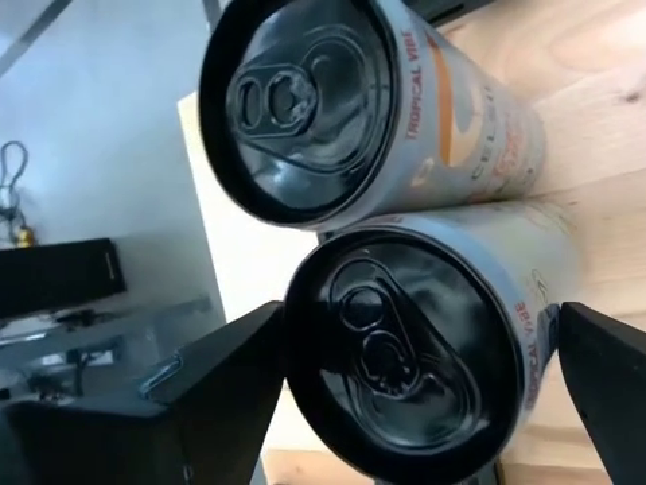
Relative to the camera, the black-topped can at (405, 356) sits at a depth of 9 centimeters.
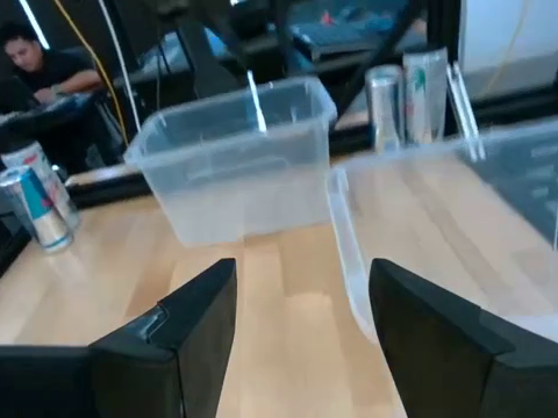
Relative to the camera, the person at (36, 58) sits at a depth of 207 centimeters.
